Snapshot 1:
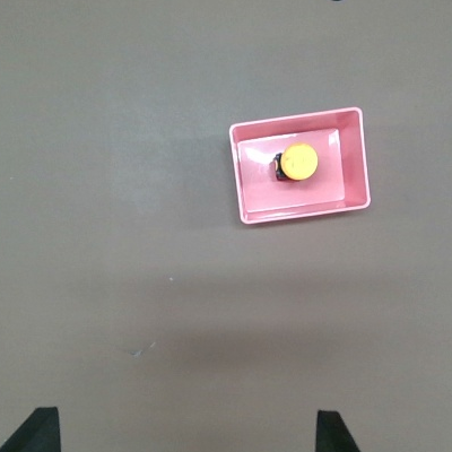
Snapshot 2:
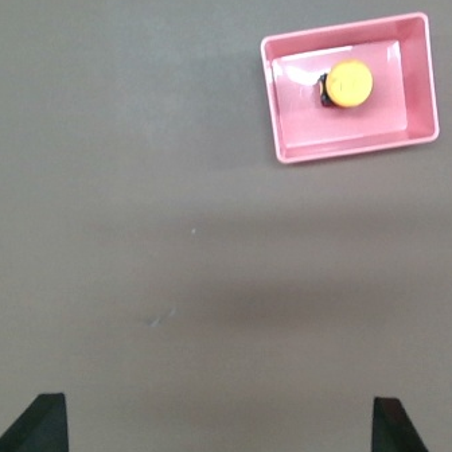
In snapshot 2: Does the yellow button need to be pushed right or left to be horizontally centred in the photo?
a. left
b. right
a. left
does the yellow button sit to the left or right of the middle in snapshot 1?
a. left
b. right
b. right
